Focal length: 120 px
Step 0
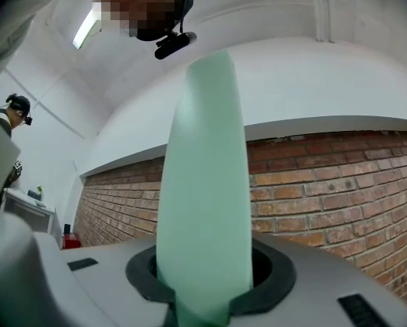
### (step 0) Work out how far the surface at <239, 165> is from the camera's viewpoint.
The scene depth at the surface at <239, 165> is 65 mm.

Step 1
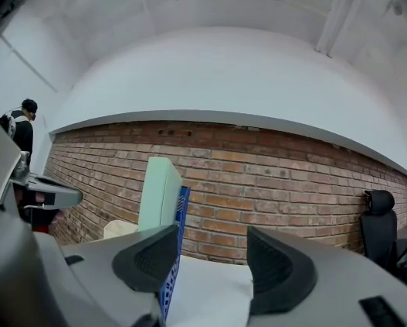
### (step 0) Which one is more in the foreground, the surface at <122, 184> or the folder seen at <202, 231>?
Of the surface at <122, 184> and the folder seen at <202, 231>, the lower depth value goes to the folder seen at <202, 231>.

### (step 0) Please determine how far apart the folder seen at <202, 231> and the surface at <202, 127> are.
distance from the folder seen at <202, 231> to the surface at <202, 127> is roughly 67 mm

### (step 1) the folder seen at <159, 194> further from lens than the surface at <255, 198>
No.

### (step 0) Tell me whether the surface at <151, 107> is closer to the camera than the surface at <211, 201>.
No.

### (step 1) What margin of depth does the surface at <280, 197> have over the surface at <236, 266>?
Relative to the camera, the surface at <280, 197> is deeper than the surface at <236, 266> by 101 mm.

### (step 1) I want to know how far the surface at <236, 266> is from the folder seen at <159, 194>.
The 3D distance between the surface at <236, 266> and the folder seen at <159, 194> comes to 494 mm.

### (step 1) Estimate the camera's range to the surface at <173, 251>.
The z-distance from the camera to the surface at <173, 251> is 81 mm.

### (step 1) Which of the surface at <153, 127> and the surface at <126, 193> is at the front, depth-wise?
Between the surface at <153, 127> and the surface at <126, 193>, the one closer to the camera is the surface at <126, 193>.

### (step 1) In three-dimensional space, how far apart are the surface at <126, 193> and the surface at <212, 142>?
The distance from the surface at <126, 193> to the surface at <212, 142> is 566 mm.

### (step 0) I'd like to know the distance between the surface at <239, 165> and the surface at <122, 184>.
The segment joining the surface at <239, 165> and the surface at <122, 184> has a length of 1049 mm.

